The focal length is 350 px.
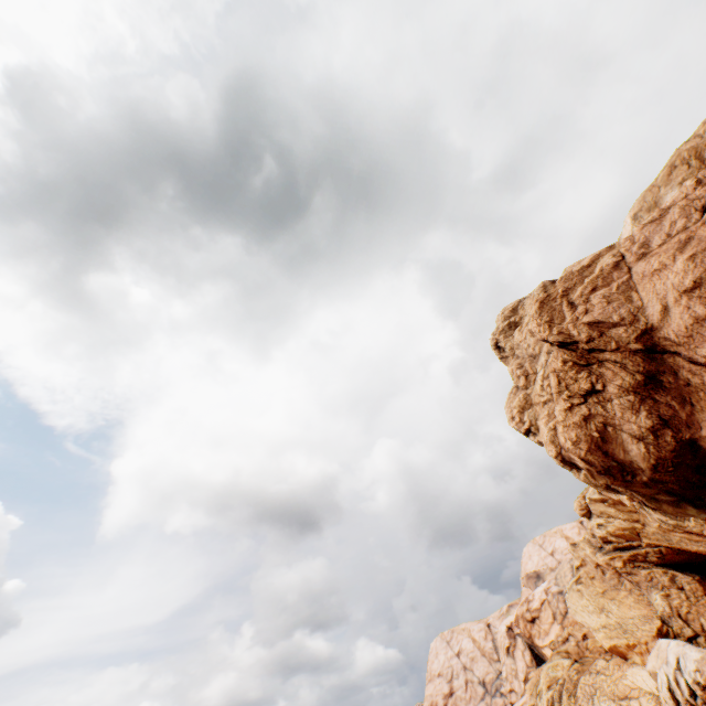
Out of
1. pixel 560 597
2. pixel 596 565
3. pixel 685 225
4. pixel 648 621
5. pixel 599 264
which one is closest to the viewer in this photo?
pixel 685 225

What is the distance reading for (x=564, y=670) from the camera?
5903cm

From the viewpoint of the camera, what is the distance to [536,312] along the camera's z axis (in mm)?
20641

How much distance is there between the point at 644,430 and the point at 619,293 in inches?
262

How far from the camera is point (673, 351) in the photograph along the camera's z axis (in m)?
15.5

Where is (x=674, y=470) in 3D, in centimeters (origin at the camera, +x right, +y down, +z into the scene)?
(1483, 542, 1628)

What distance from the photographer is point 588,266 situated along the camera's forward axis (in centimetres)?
1977

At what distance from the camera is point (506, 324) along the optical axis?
112 ft

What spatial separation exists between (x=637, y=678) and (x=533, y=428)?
5732 centimetres

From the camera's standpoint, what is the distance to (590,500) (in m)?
51.4

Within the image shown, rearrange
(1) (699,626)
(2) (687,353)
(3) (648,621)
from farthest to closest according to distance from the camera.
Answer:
1. (3) (648,621)
2. (1) (699,626)
3. (2) (687,353)

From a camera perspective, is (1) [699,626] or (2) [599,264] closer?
(2) [599,264]

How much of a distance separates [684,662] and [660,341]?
52.0m

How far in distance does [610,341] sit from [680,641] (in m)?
53.4

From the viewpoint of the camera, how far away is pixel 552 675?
194 feet

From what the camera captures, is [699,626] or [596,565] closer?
[699,626]

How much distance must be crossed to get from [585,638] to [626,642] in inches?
538

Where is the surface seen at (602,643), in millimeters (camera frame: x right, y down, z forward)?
(39040, 45418, 55156)

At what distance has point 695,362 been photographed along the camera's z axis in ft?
48.8

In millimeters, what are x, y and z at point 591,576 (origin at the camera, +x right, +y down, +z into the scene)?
(39452, 36901, 58312)

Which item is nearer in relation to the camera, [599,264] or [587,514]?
[599,264]

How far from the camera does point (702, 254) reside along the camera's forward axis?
14.4m

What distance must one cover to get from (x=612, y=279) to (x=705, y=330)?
195 inches
